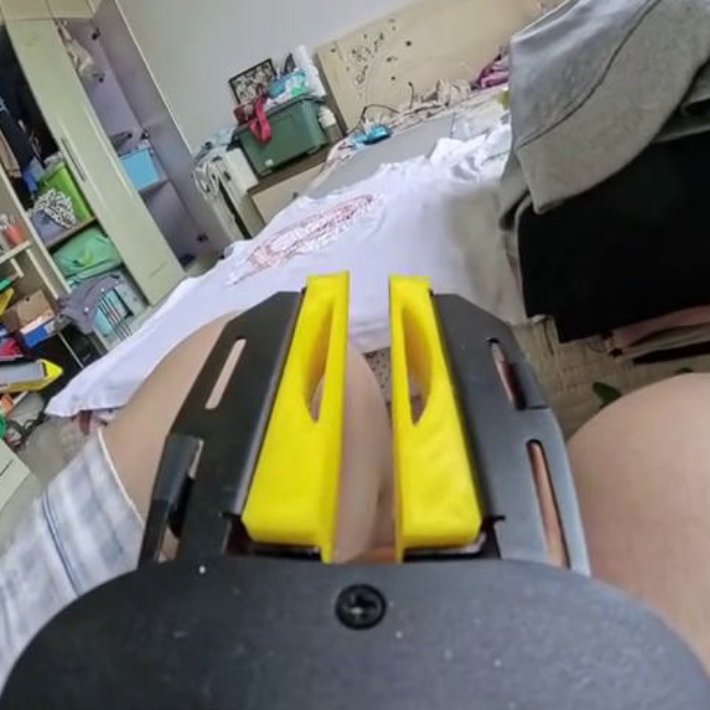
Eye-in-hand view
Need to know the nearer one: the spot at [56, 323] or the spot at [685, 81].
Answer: The spot at [685, 81].
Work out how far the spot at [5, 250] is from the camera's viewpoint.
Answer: 1.96 m.
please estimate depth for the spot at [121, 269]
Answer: 2.70 m.
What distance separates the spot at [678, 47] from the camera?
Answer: 0.15 m.
